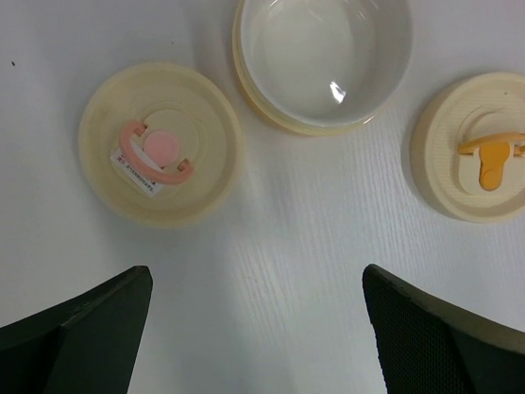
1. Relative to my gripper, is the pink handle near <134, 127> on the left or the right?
left
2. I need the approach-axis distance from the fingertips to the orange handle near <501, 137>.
That'd be 0.133 m.
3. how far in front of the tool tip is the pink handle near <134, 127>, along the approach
Roughly 0.133 m.
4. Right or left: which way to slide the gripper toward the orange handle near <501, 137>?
Pretty sure it's right.
